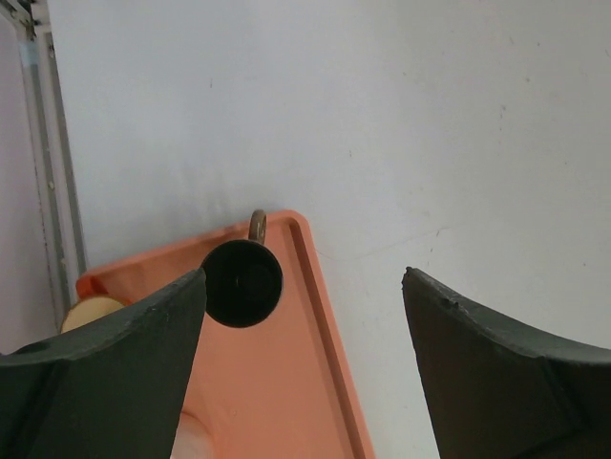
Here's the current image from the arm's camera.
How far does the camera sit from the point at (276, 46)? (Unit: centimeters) About 42.3 cm
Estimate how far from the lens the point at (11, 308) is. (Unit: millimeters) About 364 mm
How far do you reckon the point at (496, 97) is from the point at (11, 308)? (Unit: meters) About 0.560 m
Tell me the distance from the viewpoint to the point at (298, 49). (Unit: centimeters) About 42.3 cm
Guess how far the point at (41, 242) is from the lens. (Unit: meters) About 0.420 m
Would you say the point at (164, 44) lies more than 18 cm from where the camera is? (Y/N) Y
